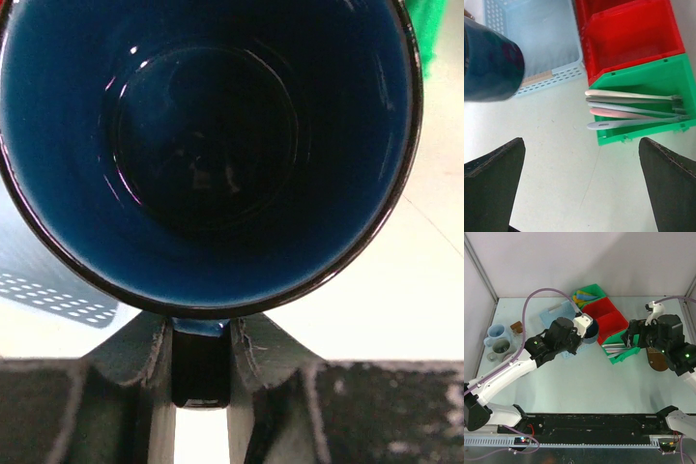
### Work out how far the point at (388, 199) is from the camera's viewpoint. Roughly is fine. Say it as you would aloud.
Nine centimetres

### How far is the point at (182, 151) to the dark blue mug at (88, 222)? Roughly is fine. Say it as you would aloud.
Six centimetres

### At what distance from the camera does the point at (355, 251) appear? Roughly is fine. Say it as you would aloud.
Nine centimetres

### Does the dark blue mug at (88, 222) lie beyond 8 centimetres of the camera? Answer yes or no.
Yes

